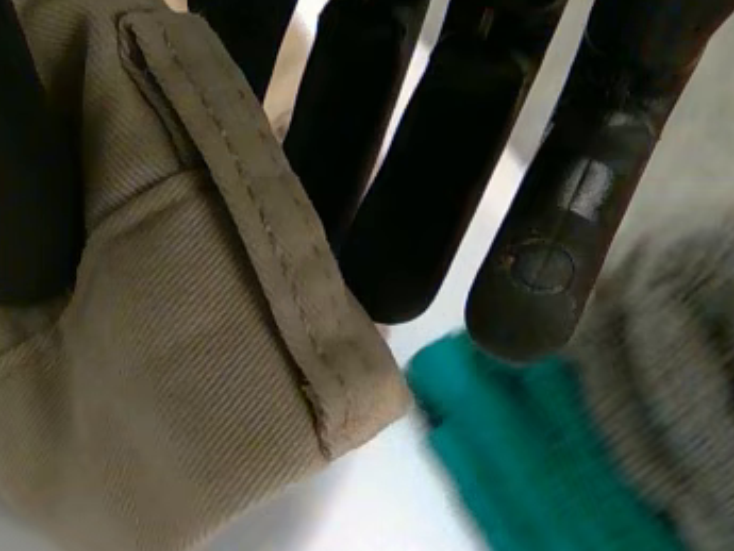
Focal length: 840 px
Input: Could you estimate how far the spot at (509, 435) is from the camera (cm)? A rough figure will do.
Output: 24
Input: What's the depth to the spot at (618, 413) (cm)? A rough figure will do.
Output: 22
Input: Quick one: depth of the spot at (628, 441) (cm)? A rough figure will do.
Output: 22
Input: Give the depth of the spot at (515, 503) relative to the camera. [cm] A rough figure will do.
Output: 23
Input: Tell me the distance between the spot at (515, 503) and the spot at (509, 435). [cm] A rough figure will do.
Output: 2
